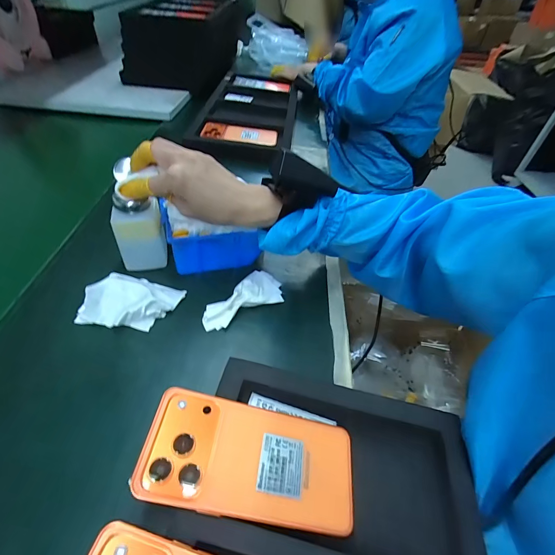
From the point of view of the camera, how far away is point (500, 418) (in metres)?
0.242

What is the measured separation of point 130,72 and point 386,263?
794 mm

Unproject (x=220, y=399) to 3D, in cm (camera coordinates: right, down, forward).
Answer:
(-4.8, 10.2, 26.2)

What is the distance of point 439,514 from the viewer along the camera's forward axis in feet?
0.780

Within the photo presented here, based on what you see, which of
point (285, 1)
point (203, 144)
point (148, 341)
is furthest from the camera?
point (285, 1)

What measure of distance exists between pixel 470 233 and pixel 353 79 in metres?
0.625

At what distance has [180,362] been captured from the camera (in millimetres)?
325

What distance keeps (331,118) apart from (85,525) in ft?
3.060

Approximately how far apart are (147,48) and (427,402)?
1.086 meters

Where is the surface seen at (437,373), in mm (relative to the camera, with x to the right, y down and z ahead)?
(437, 263, 854)

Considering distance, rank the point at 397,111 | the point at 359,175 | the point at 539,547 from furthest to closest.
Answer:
1. the point at 359,175
2. the point at 397,111
3. the point at 539,547

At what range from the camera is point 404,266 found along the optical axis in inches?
13.99

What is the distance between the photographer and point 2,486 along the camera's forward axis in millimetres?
242

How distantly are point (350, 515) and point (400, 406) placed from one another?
99mm

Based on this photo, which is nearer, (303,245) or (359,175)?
(303,245)

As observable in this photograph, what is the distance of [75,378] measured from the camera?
306mm

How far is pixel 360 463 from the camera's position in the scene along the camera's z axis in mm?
264

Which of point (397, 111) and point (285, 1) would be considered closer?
point (397, 111)

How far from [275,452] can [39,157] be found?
3.681 feet

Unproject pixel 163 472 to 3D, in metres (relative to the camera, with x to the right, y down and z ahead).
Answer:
(-0.079, 0.135, 0.217)

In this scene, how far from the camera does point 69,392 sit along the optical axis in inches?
11.66

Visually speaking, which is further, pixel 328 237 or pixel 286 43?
pixel 286 43

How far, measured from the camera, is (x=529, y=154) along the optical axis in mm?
1592
